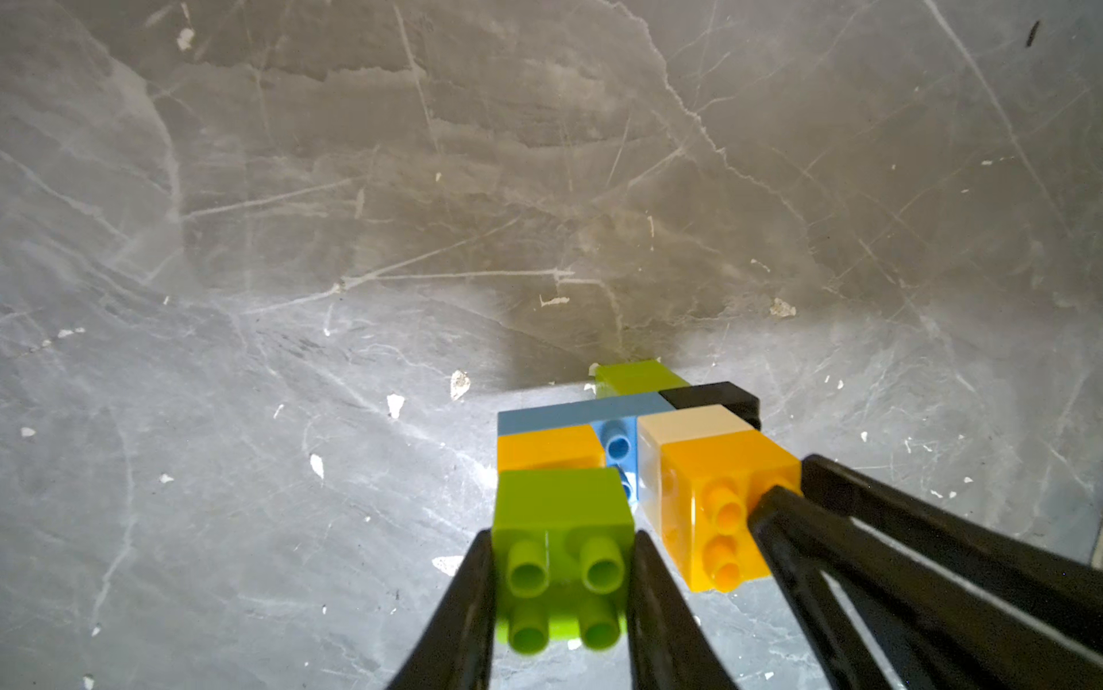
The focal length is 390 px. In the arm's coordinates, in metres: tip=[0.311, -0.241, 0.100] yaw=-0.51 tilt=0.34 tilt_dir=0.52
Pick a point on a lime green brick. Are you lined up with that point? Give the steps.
Lime green brick: pixel (565, 533)
Going straight down, the gripper lands at: (555, 553)
Error right in the picture ≈ 0.000 m
Error up in the picture ≈ 0.013 m
Picture right, in the arm's axes = (cos(yaw), sin(yaw)) = (cos(-0.51), sin(-0.51)) = (0.873, -0.488)
Picture up, in the arm's axes = (-sin(yaw), cos(yaw)) = (0.488, 0.873)
Move = error right · picture right + error up · picture up = 0.000 · (0.873, -0.488) + 0.013 · (0.488, 0.873) = (0.006, 0.011) m
New position = tip + move = (0.311, -0.241) + (0.006, 0.011) = (0.317, -0.230) m
Distance to move = √(0.006² + 0.011²) = 0.013 m
Lined up (within 0.02 m)? 0.013 < 0.02, so yes
